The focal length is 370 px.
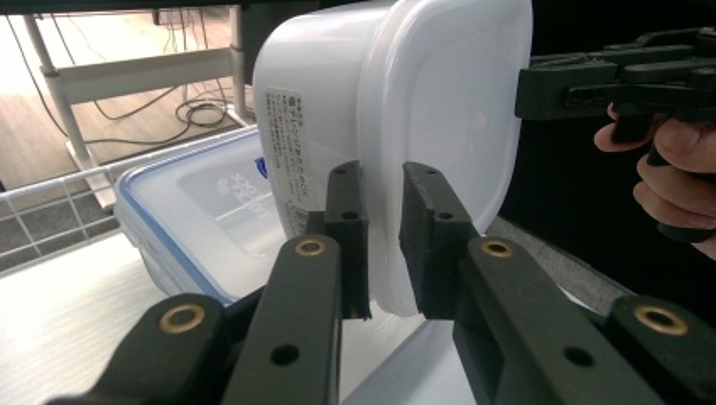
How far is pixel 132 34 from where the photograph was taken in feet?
7.588

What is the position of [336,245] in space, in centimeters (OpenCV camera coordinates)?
(-0.4, 0.9, 7.7)

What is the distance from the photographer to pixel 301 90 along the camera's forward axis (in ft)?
0.485

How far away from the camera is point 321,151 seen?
0.154 metres

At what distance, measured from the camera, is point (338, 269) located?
0.071 metres

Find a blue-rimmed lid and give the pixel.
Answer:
[193, 210]

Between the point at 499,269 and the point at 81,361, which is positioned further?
the point at 81,361

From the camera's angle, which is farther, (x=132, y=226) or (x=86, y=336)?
(x=86, y=336)

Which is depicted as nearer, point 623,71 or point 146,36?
point 623,71

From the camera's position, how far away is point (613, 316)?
0.062 meters

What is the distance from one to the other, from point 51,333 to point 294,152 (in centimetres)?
40.7

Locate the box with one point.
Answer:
(423,127)

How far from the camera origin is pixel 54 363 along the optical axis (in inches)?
14.47

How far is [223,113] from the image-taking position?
2.006 meters

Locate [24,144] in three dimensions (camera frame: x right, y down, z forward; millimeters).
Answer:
(-1419, -249, 1548)

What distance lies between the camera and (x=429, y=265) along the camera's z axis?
8.8cm

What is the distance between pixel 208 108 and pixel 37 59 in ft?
2.774

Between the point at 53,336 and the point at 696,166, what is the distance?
0.554 metres

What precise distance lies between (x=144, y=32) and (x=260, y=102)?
279.3 cm
